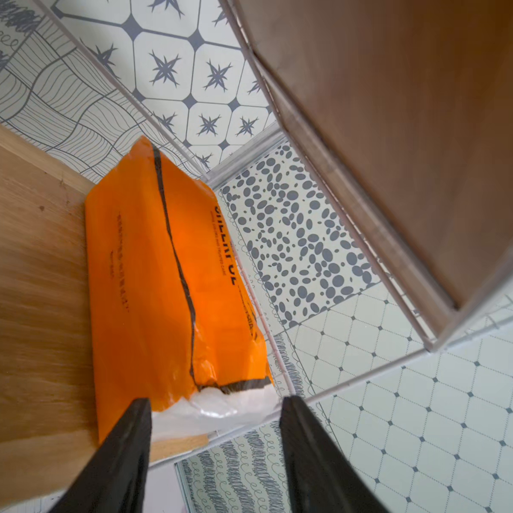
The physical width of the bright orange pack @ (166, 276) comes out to 0.086 metres.
